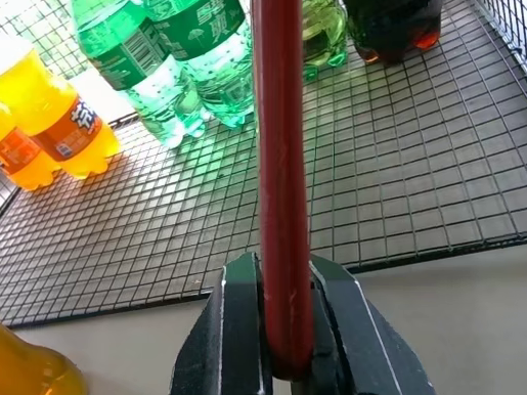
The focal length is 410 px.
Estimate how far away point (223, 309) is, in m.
0.070
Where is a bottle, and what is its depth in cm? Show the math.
Location: (47, 107)
Edges: (11, 111), (50, 73)
Size in the image = sqrt((50 - 11)**2 + (111 - 73)**2) = 54 px
Actual size ~ 4.8 cm
Depth = focal length * actual size / size in the image = 410 * 4.8 / 54 = 36.4 cm
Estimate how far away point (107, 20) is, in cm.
28.8
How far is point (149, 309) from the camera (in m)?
0.236
